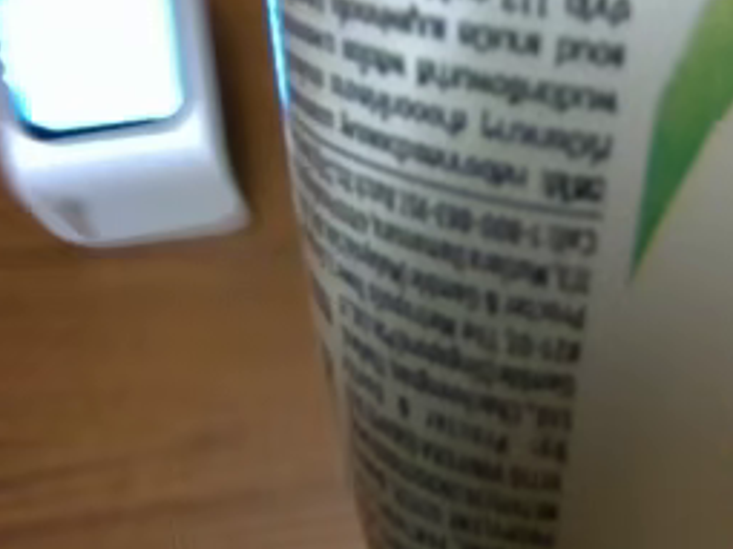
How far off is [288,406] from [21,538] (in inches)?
5.13

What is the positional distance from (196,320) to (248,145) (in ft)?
0.299

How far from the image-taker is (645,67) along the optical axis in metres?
0.045

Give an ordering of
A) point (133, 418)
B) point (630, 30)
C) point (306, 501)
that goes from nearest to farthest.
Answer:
point (630, 30) → point (306, 501) → point (133, 418)

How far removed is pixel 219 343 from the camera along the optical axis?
1.473 ft

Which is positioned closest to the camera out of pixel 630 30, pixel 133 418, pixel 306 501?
pixel 630 30

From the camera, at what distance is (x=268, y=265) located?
458mm

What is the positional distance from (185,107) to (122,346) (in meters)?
0.118

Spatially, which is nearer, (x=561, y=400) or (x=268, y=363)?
(x=561, y=400)

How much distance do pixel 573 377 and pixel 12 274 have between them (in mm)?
463

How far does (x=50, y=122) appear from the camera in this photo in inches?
16.65

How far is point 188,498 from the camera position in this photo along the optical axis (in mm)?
427

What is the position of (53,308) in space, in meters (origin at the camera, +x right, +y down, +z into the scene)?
(-0.144, 0.018, 0.470)

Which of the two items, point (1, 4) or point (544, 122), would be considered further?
point (1, 4)

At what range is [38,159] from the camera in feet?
1.391

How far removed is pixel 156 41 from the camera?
41.7cm

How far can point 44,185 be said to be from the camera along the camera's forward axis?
0.427 m

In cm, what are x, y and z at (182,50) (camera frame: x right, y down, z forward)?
(-7.4, -9.2, 41.7)

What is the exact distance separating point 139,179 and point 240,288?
68mm

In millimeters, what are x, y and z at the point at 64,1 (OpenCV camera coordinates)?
(-121, -111, 423)

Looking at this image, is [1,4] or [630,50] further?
[1,4]

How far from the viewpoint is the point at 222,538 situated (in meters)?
0.418
